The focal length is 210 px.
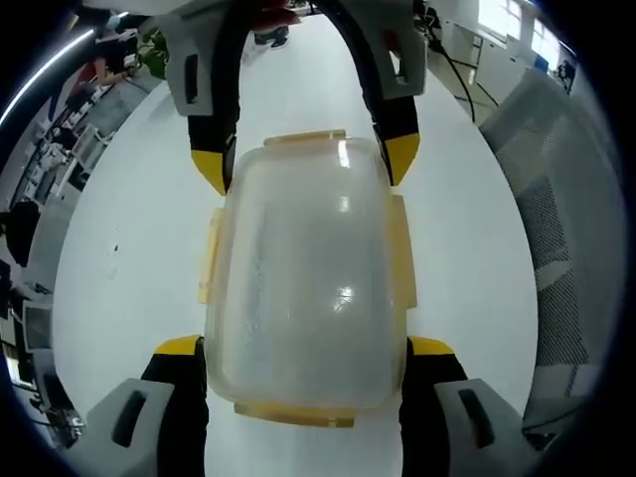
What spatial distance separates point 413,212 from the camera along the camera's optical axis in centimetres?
17.6

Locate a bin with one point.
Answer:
[556,228]

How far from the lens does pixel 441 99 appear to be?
235 mm

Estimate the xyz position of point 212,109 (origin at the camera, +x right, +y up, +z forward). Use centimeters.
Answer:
(-4.8, 6.2, 7.8)

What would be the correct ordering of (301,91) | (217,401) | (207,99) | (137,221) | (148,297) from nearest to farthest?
1. (207,99)
2. (217,401)
3. (148,297)
4. (137,221)
5. (301,91)

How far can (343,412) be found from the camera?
0.263 feet

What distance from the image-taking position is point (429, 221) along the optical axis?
0.558 ft

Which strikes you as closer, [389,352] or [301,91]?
[389,352]

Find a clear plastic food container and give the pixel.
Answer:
[304,278]

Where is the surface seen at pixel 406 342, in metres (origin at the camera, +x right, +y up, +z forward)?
(0.049, -0.053, 0.093)

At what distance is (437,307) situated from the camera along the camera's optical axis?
5.59 inches

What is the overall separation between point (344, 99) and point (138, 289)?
0.388 m

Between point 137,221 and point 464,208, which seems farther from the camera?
point 137,221

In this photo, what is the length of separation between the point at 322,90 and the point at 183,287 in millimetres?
338

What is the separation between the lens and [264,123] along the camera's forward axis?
262 mm

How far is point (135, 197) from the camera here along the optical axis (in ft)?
0.894

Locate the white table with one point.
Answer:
(129, 247)

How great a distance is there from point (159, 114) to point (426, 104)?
685mm

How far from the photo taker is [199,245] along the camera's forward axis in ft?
0.663

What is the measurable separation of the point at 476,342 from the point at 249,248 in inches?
7.75
